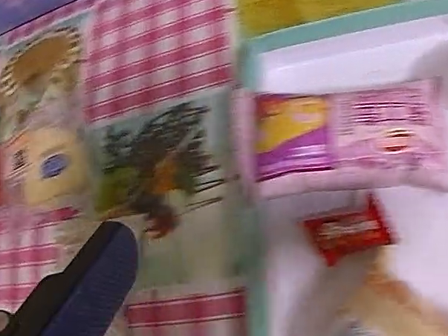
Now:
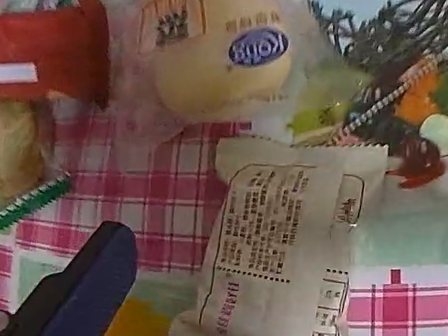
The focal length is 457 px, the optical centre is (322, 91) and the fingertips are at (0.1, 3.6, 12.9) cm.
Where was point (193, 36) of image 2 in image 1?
[27, 163]
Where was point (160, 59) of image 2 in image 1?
[15, 178]
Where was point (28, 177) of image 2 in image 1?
out of view
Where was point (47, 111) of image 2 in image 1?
out of view
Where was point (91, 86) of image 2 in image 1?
out of view
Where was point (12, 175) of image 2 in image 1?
out of view
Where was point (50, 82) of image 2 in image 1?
out of view
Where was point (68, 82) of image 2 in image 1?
out of view
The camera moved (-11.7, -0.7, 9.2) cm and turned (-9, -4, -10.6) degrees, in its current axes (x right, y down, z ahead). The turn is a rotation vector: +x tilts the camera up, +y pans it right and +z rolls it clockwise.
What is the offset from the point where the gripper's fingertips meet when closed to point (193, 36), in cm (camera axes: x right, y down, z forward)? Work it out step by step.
Match in image 1: (27, 163)
Lens distortion: too large to triangulate
Estimated depth ≈ 15.1 cm
Right of the camera ≈ -4.4 cm
Down from the camera ≈ -1.9 cm
From the fingertips = (right, down, depth) − fingertips = (-4.4, -1.9, 15.1) − (0.1, 3.6, 12.9) = (-4.5, -5.5, 2.2) cm
Is that point where the fingertips would close? no
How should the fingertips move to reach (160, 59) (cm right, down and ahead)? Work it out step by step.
Match in image 1: (15, 178)
Lens distortion: too large to triangulate
Estimated depth ≈ 15.4 cm
Right of the camera ≈ -5.7 cm
Down from the camera ≈ -1.1 cm
From the fingertips = (right, down, depth) − fingertips = (-5.7, -1.1, 15.4) − (0.1, 3.6, 12.9) = (-5.8, -4.7, 2.5) cm
Is that point where the fingertips would close? no
